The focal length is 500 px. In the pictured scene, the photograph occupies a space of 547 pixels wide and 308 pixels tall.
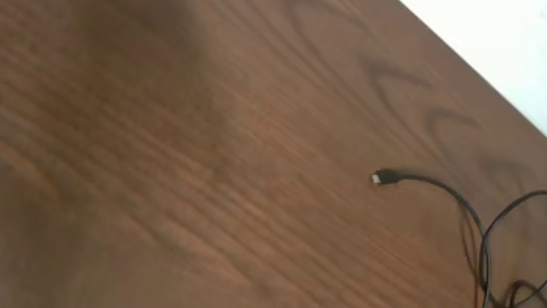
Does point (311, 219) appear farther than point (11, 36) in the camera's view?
Yes

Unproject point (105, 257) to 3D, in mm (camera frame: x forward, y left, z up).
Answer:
(331, 111, -69)

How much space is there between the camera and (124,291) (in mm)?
333

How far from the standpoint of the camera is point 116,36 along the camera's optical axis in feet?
1.195

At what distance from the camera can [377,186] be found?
0.480 metres

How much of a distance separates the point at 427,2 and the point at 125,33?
12.91 inches

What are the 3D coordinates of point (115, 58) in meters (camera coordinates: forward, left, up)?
(0.360, 0.114, 0.068)

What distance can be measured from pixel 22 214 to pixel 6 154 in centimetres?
3.9

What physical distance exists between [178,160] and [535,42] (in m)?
0.408

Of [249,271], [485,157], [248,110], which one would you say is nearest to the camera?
[249,271]

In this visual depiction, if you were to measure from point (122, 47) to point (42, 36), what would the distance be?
0.054 m

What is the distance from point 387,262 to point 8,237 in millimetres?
319

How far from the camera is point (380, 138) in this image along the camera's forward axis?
49.4cm

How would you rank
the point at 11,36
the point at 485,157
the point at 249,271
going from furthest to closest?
the point at 485,157 > the point at 249,271 > the point at 11,36

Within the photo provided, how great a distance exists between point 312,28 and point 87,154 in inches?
9.44

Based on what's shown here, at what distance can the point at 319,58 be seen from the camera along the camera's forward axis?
1.533ft

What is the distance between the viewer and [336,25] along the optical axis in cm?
48.8

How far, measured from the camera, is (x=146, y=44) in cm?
37.6

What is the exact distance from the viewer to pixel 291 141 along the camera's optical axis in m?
0.433

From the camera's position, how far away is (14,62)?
32.3 cm

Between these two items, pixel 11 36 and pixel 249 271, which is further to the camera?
pixel 249 271

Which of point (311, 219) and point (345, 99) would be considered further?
point (345, 99)

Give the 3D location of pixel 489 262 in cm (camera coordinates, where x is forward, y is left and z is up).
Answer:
(55.3, -23.9, -12.0)
